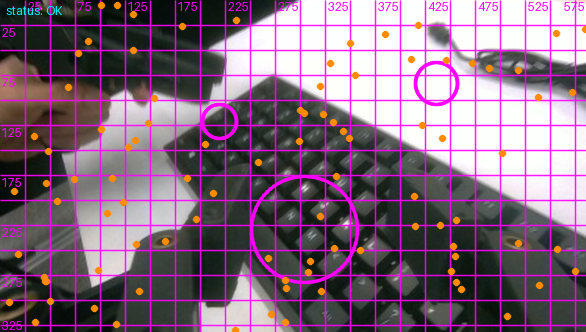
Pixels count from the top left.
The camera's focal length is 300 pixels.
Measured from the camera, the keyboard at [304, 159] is twenty-one centimetres away.
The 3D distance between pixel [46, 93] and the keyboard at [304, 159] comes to seventeen centimetres.
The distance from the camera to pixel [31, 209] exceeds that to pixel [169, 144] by one hundred centimetres.
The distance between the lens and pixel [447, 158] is twenty-one centimetres.
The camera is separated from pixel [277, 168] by twenty-one centimetres.
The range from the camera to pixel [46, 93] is nineteen centimetres.
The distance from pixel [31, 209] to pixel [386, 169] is one hundred sixty-one centimetres.
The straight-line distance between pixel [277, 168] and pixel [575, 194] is eighteen centimetres.
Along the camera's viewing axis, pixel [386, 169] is nineteen centimetres out.
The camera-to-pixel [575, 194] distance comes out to seventeen centimetres.
